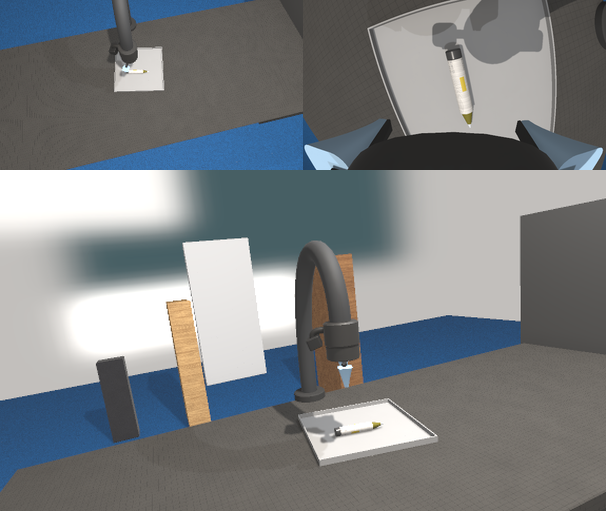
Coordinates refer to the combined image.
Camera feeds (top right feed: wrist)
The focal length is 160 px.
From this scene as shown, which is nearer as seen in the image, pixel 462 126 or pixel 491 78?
pixel 491 78

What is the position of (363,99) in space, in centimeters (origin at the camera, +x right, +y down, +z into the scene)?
(-14.4, 2.4, 22.1)

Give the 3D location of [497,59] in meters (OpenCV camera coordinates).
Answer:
(0.055, -0.032, 0.195)

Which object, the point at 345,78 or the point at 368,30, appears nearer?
the point at 368,30

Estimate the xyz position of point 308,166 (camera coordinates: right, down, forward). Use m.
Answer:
(-2.197, 1.240, 1.410)

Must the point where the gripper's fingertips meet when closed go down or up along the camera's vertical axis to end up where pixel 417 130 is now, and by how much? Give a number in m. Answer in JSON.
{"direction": "down", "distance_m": 0.046}

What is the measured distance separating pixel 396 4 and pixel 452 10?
0.246 feet

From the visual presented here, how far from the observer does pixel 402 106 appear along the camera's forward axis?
219mm

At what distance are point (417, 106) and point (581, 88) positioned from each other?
0.27 m

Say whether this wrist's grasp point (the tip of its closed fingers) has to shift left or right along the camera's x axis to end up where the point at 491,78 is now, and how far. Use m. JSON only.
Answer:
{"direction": "right", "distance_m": 0.049}

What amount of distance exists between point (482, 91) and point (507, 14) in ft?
0.35

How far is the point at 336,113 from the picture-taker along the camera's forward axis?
0.23 meters

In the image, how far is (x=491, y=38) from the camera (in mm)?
186

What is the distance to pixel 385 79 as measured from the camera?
0.655ft

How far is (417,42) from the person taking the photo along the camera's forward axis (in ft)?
0.62

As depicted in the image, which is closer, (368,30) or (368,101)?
(368,30)

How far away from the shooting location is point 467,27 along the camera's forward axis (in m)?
0.18

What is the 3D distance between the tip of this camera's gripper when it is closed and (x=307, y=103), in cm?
34.4

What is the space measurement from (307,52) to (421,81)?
0.773ft

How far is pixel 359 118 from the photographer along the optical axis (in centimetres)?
23.3

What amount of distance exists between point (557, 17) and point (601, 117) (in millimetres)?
243

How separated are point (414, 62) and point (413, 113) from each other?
0.08 meters

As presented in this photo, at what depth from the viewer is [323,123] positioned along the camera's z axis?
0.799ft

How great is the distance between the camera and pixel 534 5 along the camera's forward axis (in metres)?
0.17

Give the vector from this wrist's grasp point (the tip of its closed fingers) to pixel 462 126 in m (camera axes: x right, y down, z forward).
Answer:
(0.013, 0.037, 0.139)
